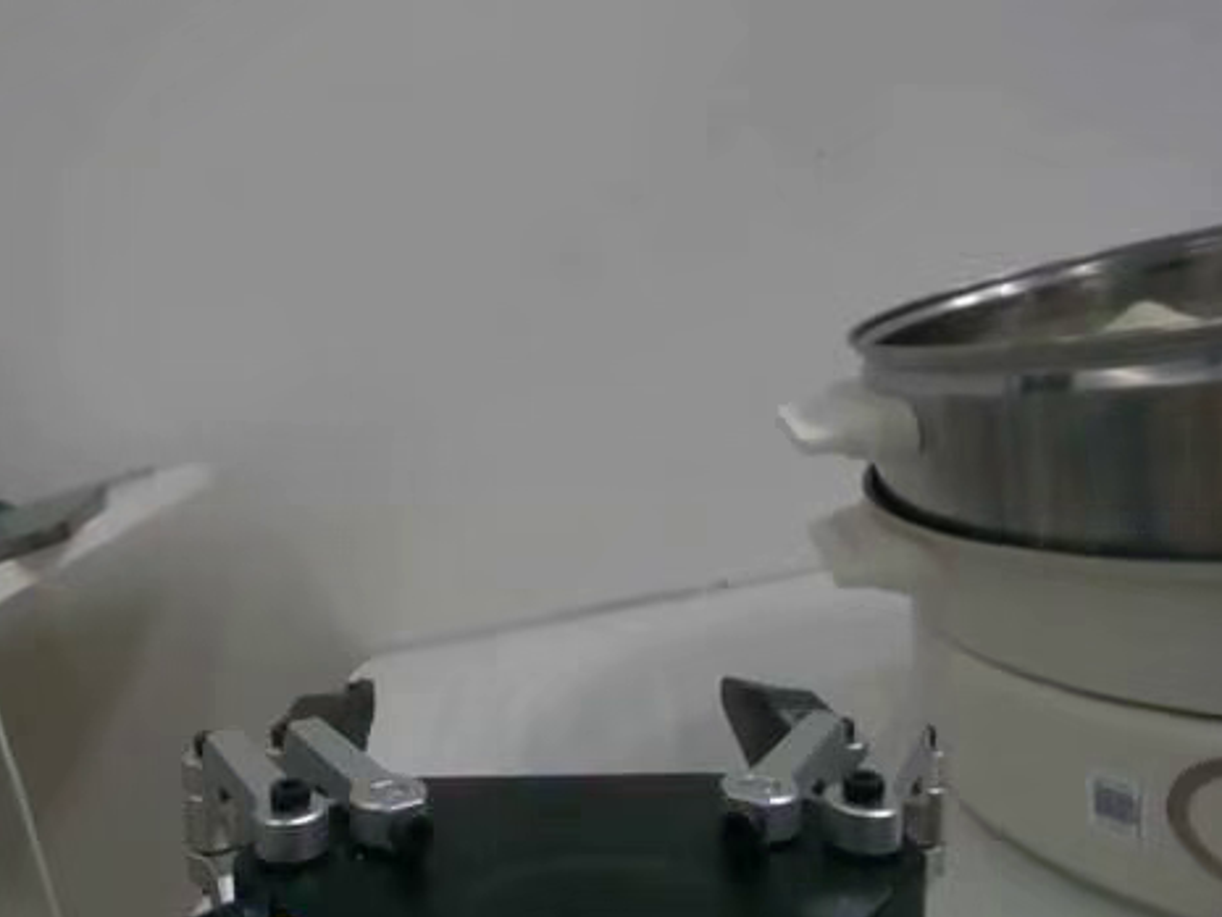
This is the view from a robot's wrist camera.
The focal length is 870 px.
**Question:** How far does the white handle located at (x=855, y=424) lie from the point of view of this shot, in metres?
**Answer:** 0.352

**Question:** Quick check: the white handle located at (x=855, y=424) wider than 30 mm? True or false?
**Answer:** true

